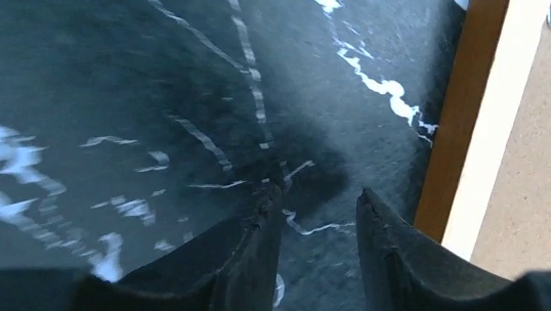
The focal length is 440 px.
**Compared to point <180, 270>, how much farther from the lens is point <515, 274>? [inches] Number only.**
4.4

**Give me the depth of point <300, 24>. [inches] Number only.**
5.2

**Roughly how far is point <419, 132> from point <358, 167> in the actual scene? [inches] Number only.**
1.0

